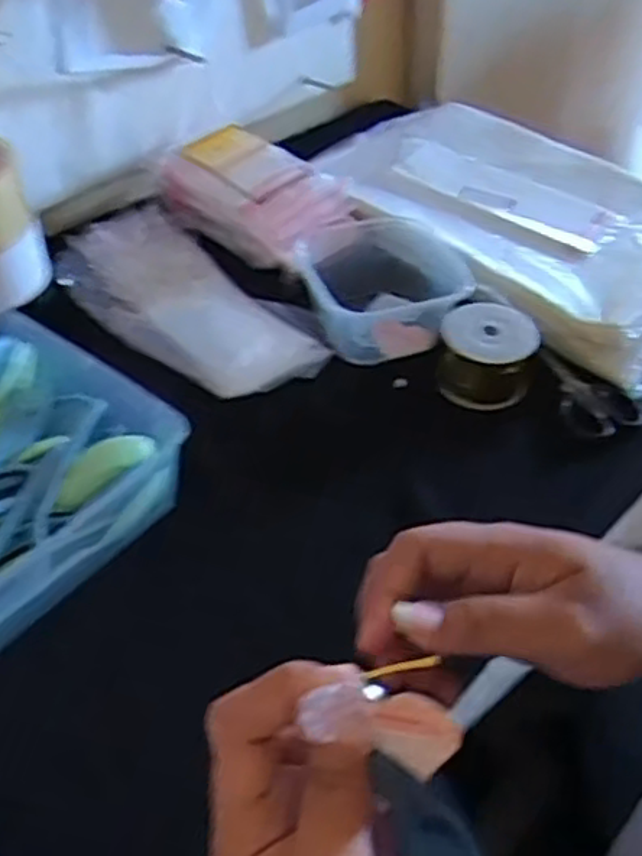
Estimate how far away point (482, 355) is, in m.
0.614
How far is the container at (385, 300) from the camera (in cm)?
67.9
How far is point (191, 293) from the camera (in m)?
0.657
